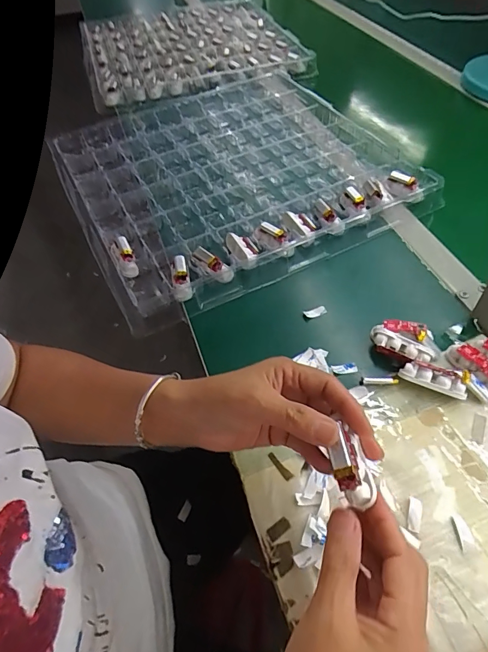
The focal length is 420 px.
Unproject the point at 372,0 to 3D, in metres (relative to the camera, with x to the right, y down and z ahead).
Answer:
(0.369, -0.934, 1.176)

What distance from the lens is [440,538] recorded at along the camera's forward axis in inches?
12.92

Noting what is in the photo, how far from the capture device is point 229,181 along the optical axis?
0.67 metres

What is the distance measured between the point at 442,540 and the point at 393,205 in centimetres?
40.6

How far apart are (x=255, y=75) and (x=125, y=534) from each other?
2.905 feet

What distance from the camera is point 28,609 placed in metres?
0.25

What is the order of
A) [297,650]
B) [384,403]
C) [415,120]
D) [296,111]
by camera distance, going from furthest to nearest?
[415,120] > [296,111] > [384,403] > [297,650]

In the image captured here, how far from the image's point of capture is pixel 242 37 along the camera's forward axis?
100.2cm

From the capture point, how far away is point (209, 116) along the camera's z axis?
77.0cm

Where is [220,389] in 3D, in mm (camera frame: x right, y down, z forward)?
(-17, 46, 307)

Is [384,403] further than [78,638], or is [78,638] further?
[384,403]

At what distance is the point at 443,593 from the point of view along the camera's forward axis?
306 mm

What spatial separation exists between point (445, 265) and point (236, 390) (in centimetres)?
36.2

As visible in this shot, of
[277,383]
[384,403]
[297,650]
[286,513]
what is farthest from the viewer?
[384,403]

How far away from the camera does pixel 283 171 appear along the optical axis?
0.65m

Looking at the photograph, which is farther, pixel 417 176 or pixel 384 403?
pixel 417 176

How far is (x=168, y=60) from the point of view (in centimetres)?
93.1

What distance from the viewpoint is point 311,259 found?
1.737 feet

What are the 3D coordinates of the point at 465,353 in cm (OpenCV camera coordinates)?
(22.2, 2.7, 41.0)

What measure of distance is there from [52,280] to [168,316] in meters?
1.34

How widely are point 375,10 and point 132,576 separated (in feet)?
4.70

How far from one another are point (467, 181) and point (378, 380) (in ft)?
3.17

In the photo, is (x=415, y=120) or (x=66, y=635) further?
(x=415, y=120)
